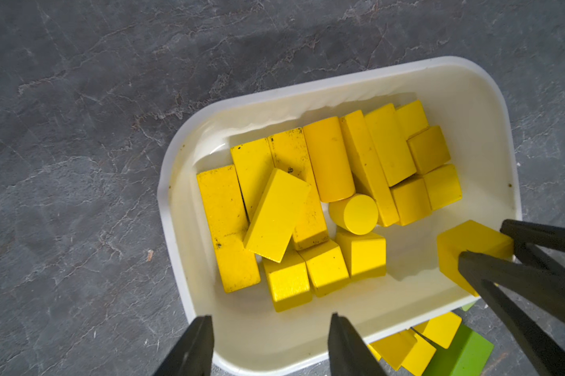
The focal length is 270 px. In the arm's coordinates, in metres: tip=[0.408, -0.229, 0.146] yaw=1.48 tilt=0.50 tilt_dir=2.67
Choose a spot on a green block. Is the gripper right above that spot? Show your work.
Green block: pixel (457, 364)
Going straight down, the gripper lands at: (238, 250)
Error right in the picture ≈ 0.192 m
Error up in the picture ≈ -0.101 m
Picture right, in the arm's axes = (cos(yaw), sin(yaw)) = (cos(1.48), sin(1.48)) = (0.091, 0.996)
Picture up, in the arm's axes = (-sin(yaw), cos(yaw)) = (-0.996, 0.091)
Move = error right × picture right + error up × picture up = 0.192 × (0.091, 0.996) + (-0.101) × (-0.996, 0.091) = (0.118, 0.182) m
Target = tip + move = (0.408, -0.229) + (0.118, 0.182) = (0.526, -0.047) m
Length of the move = √(0.118² + 0.182²) = 0.217 m
Lined up (within 0.02 m)? 0.217 ≥ 0.02, so no
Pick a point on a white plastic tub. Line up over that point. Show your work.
White plastic tub: pixel (266, 344)
Going straight down, the gripper lands at: (238, 250)
Error right in the picture ≈ 0.016 m
Error up in the picture ≈ -0.053 m
Picture right, in the arm's axes = (cos(yaw), sin(yaw)) = (cos(1.48), sin(1.48)) = (0.091, 0.996)
Picture up, in the arm's axes = (-sin(yaw), cos(yaw)) = (-0.996, 0.091)
Move = error right × picture right + error up × picture up = 0.016 × (0.091, 0.996) + (-0.053) × (-0.996, 0.091) = (0.054, 0.011) m
Target = tip + move = (0.408, -0.229) + (0.054, 0.011) = (0.462, -0.218) m
Length of the move = √(0.054² + 0.011²) = 0.055 m
Lined up already (within 0.02 m)? 0.055 ≥ 0.02, so no
